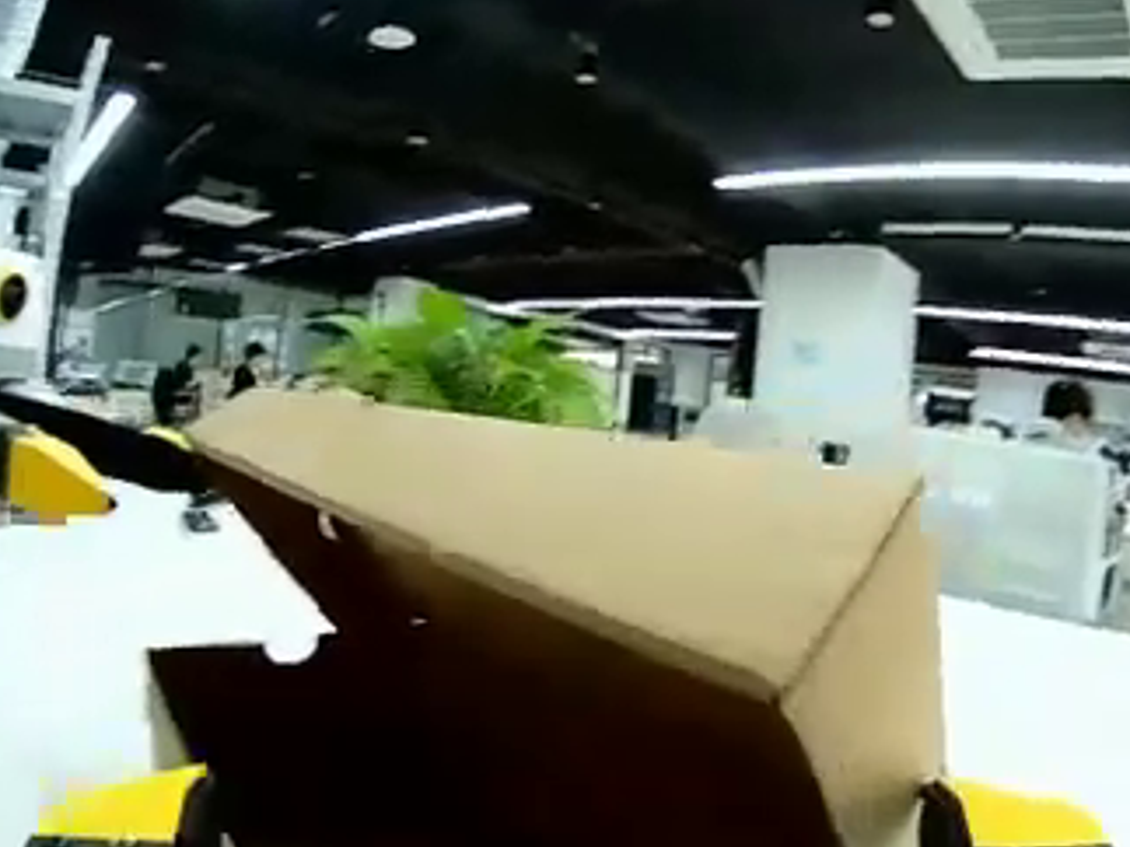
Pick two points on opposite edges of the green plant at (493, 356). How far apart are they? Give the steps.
True size ≈ 30.1 cm
Opposite edges: (344, 337), (587, 369)
Size in pixels = √((587 − 344)² + (369 − 337)²) = 245 px
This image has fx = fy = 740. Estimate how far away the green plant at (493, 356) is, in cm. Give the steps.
Distance = focal length × true size ÷ size in pixels = 740 × 30.1 ÷ 245 = 90.9 cm
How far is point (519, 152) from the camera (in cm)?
420.9
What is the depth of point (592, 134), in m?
3.97
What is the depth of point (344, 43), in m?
3.21
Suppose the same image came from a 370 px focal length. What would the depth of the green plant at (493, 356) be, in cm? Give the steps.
Distance = focal length × true size ÷ size in pixels = 370 × 30.1 ÷ 245 = 45.5 cm
